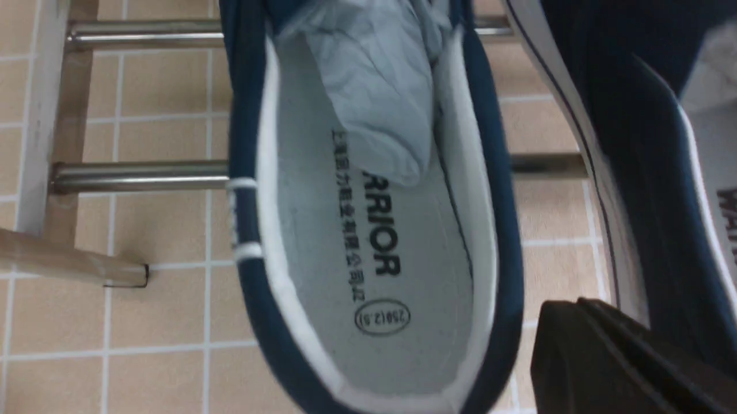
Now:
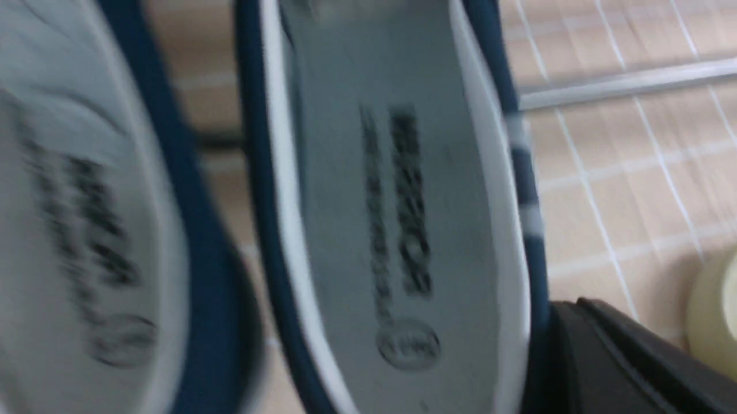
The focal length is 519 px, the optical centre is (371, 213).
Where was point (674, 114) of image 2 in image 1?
out of view
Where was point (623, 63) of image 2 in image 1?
out of view
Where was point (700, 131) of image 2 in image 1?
out of view
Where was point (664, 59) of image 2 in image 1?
out of view
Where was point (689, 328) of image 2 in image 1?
out of view
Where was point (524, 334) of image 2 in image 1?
moved
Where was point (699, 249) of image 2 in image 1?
out of view
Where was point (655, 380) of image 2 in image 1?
on the gripper
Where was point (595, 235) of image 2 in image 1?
out of view
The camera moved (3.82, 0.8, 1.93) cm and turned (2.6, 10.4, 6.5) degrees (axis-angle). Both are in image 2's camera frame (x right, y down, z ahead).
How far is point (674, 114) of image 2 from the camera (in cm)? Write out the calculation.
Match in image 1: out of view, so can't triangulate
Depth by eye ≈ 29.6 cm
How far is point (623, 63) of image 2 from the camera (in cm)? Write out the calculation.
Match in image 1: out of view, so can't triangulate
Depth by eye ≈ 29.9 cm
